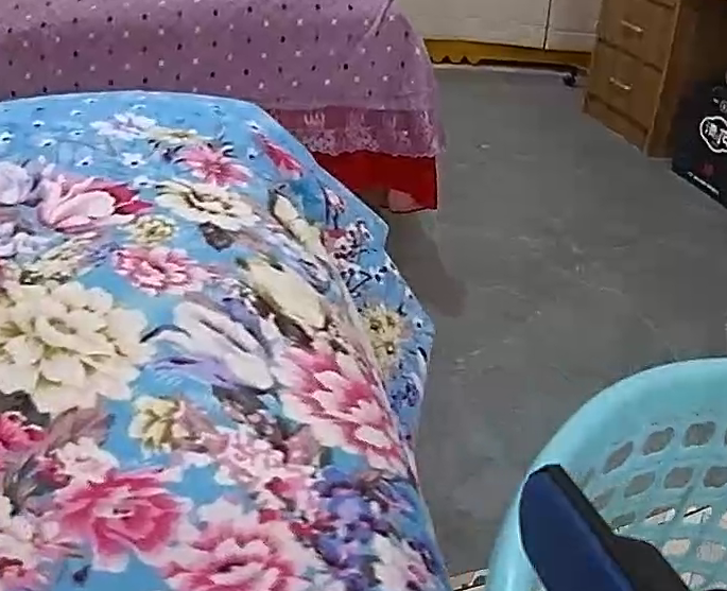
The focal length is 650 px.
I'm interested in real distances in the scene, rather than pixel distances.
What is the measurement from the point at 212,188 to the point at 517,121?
1825mm

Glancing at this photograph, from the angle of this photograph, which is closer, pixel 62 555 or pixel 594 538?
pixel 594 538

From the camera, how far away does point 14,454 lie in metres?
0.170

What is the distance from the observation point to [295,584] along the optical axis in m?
0.150

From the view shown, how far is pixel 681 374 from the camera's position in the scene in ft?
0.747

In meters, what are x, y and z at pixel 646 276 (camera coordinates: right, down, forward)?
(0.600, -0.036, 1.288)

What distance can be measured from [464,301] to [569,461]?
0.957 meters

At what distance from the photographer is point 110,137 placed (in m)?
0.330

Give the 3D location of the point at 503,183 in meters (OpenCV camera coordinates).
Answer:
(0.352, -0.274, 1.585)

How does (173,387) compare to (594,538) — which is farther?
(173,387)

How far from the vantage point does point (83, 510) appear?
15.9 centimetres

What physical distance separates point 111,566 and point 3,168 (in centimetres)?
24.8

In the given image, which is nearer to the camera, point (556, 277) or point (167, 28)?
point (167, 28)

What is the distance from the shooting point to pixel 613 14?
192.0 cm

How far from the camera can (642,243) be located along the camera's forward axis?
1410 mm

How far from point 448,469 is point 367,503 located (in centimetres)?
68.0

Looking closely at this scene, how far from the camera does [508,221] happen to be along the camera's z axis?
141.6 centimetres

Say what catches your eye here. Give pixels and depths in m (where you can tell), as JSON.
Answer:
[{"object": "wooden desk", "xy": [725, 7]}, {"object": "grey floor", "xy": [561, 242], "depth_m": 1.361}, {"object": "purple-covered bed", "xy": [56, 7], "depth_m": 0.819}]
